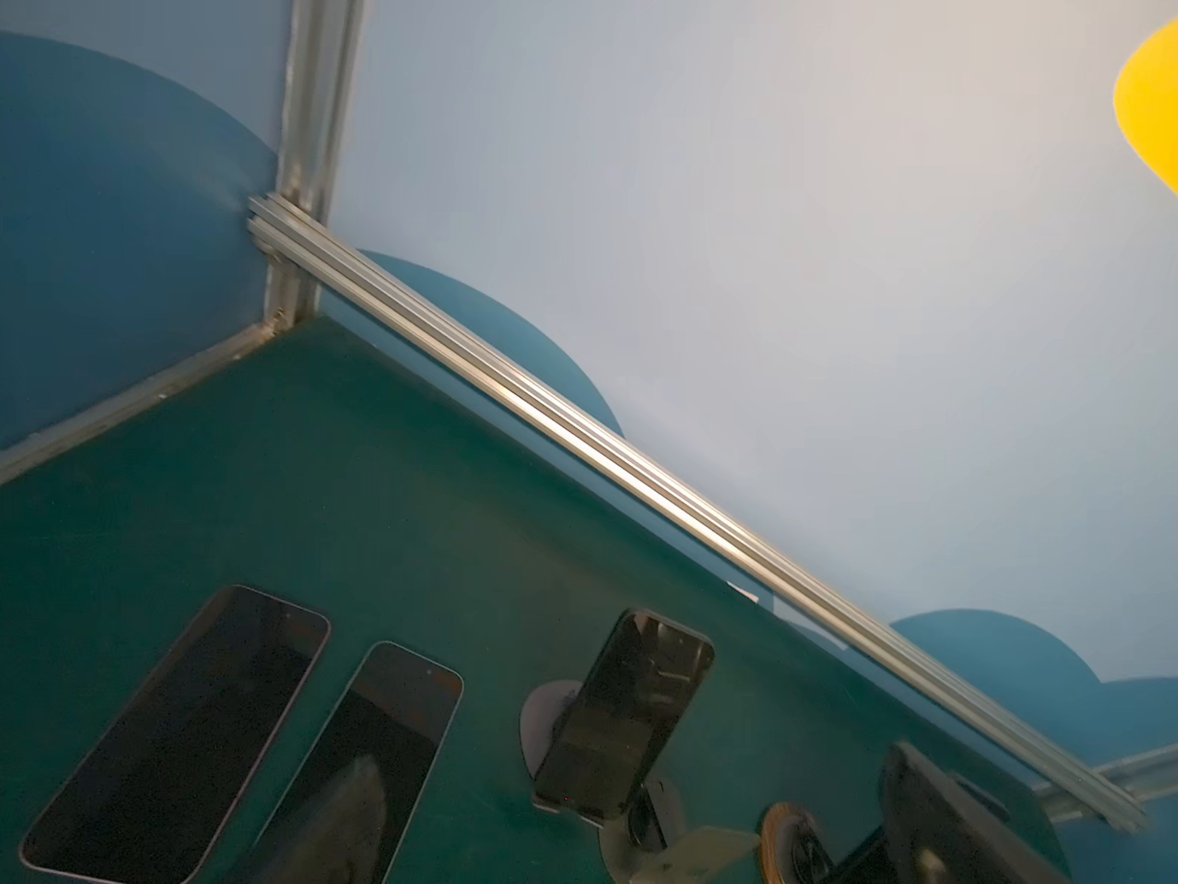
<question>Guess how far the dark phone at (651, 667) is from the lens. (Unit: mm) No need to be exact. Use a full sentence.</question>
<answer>From the lens, the dark phone at (651, 667) is about 318 mm away.</answer>
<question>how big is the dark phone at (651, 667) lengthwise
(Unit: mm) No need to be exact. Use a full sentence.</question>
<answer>At its longest, the dark phone at (651, 667) measures roughly 143 mm.</answer>
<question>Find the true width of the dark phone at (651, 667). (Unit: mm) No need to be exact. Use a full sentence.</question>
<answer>To fit around the dark phone at (651, 667), the fingers should spread 68 mm.</answer>
